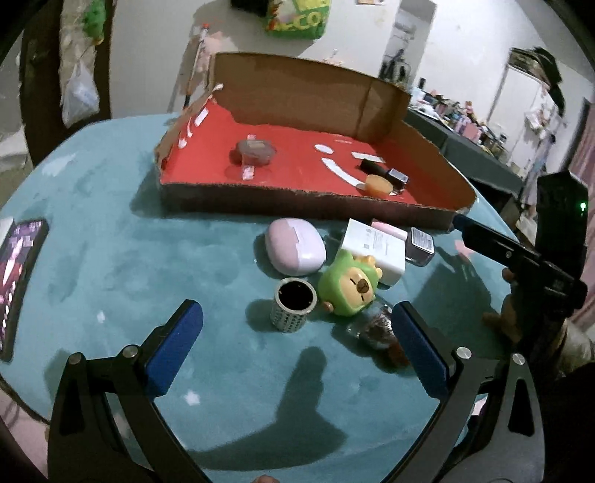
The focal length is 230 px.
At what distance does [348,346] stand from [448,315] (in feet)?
0.372

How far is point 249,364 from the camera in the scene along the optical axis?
0.123 metres

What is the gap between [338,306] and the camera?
5.78 inches

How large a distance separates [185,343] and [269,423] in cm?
7.0

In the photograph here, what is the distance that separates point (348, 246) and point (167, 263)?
14.3cm

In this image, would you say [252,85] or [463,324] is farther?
[252,85]

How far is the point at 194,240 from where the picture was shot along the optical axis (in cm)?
17.9

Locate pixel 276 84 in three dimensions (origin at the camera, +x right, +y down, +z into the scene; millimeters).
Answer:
(-34, -265, 333)

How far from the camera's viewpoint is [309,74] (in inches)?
12.82

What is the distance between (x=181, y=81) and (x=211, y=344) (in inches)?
58.64

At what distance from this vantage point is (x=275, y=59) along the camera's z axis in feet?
0.978

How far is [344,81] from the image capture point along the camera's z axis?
0.339 m

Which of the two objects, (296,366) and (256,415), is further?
(296,366)

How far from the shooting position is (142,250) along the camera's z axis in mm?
160

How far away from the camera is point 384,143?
1.379 ft

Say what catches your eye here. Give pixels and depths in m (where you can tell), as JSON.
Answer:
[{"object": "red-lined cardboard tray", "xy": [290, 202], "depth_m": 0.199}, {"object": "small studded cup", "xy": [293, 304]}, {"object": "phone", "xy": [18, 275]}, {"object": "teal cloth", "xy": [111, 260], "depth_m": 0.145}, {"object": "pink earbud case", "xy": [295, 246], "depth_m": 0.168}, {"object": "brown round case", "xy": [256, 150], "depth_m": 0.268}]

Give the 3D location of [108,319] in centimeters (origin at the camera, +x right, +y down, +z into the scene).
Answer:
(-13.1, 5.7, 11.3)

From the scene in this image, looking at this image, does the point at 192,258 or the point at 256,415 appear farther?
the point at 192,258
